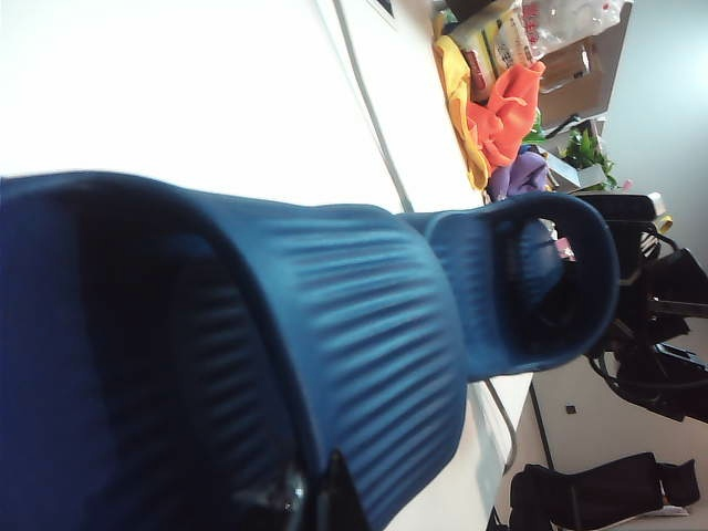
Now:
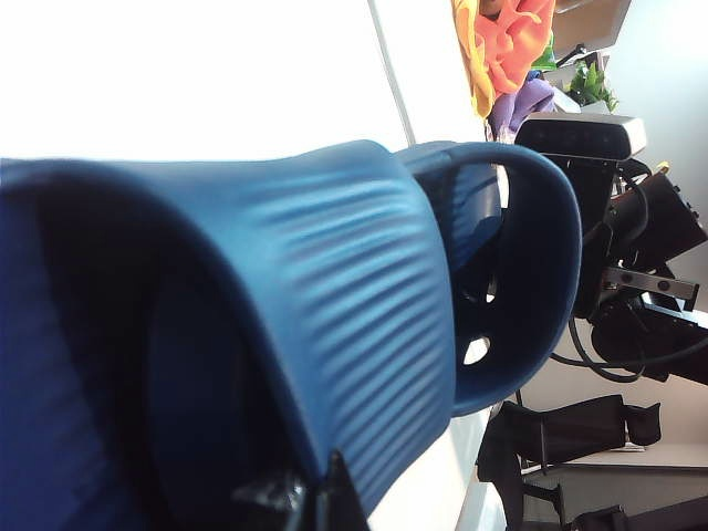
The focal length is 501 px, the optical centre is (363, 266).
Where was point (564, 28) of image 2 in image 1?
[552, 104]
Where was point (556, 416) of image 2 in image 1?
[587, 478]
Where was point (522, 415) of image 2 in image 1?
[551, 478]
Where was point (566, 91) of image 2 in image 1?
[563, 157]
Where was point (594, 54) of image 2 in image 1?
[587, 121]
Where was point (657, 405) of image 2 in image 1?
[691, 462]
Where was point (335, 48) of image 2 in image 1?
[342, 149]
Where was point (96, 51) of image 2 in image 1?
[177, 180]
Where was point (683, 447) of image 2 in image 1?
out of view
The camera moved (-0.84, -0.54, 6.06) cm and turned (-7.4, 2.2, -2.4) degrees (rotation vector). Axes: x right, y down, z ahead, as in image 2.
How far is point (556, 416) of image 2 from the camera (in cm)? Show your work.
In image 1: (587, 478)
Lens distortion: small
With the camera's turn undone = (587, 478) rotated by (7.4, -2.2, 2.4) degrees = (548, 411)
Disparity in x = 548 - 556 = -8 px, too small to triangulate
Depth by eye ≈ 204.7 cm
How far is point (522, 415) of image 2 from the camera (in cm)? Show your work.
In image 1: (551, 478)
Lens distortion: small
With the camera's turn undone = (551, 478) rotated by (7.4, -2.2, 2.4) degrees = (514, 410)
Disparity in x = 514 - 522 = -8 px, too small to triangulate
Depth by eye ≈ 202.8 cm
